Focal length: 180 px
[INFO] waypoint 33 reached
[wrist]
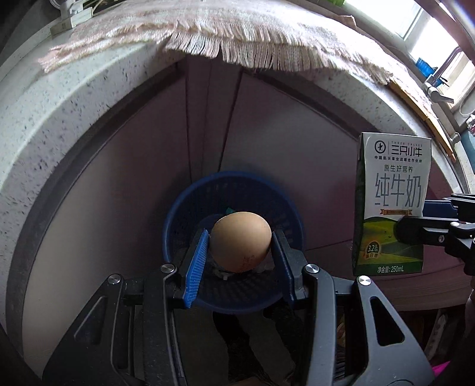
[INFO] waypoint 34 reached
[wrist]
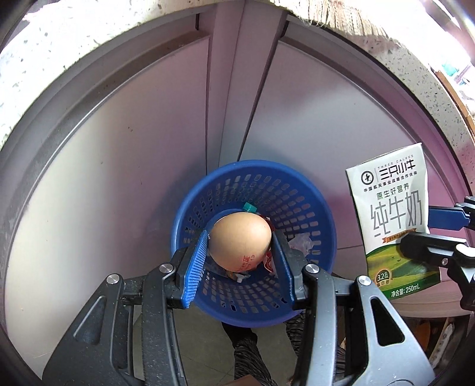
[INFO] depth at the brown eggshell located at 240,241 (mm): 102
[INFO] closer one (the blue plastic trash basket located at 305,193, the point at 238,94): point at 238,94
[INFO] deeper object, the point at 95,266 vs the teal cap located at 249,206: teal cap located at 249,206
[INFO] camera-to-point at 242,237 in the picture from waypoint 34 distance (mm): 102
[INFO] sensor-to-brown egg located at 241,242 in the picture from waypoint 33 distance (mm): 101
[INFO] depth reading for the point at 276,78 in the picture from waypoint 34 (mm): 180
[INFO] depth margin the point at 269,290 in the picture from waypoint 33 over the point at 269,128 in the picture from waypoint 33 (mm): 47
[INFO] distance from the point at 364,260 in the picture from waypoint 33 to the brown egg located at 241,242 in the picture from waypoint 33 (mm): 91
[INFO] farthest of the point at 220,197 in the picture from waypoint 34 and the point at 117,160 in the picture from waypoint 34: point at 220,197 in the picture from waypoint 34
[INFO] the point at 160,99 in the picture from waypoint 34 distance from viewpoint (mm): 128
